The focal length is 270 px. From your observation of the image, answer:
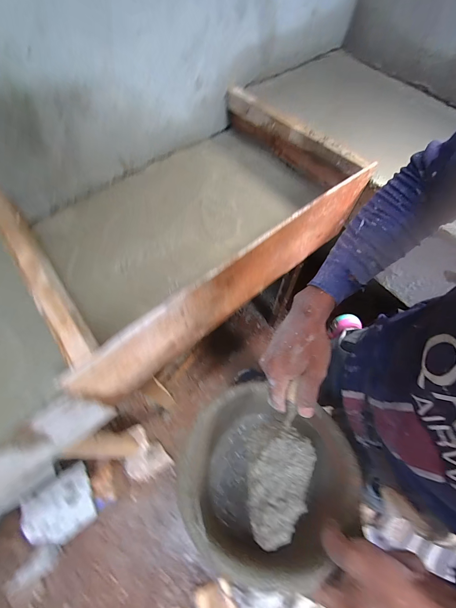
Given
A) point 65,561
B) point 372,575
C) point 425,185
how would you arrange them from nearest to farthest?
point 372,575, point 425,185, point 65,561

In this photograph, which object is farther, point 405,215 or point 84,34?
point 84,34

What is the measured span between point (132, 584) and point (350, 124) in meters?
1.841

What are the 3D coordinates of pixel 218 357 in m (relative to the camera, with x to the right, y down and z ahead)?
(-0.048, 0.272, 1.369)

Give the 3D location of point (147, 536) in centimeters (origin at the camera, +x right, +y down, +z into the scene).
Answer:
(-31.6, 91.1, 105.3)

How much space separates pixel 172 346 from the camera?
23.03 inches

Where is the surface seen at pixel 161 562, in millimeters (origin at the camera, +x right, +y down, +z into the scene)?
(-253, 978, 1017)

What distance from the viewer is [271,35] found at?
79.1 centimetres

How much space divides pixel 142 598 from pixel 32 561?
40.7 cm

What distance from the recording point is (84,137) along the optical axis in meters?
0.638

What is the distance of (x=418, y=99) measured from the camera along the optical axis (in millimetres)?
867

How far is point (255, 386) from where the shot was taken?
485 millimetres

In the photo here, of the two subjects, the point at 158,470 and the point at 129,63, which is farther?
the point at 158,470

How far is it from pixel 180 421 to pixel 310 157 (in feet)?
3.915

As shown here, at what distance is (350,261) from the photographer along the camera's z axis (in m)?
0.336

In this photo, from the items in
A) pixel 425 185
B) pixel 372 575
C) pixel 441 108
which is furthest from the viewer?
pixel 441 108

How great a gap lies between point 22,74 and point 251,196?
533 mm

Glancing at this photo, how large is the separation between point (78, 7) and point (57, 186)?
344 mm

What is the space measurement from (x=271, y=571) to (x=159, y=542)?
1.025 m

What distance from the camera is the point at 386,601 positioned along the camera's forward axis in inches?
9.85

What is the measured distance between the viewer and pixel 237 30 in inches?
27.90

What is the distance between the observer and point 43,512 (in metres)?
0.956
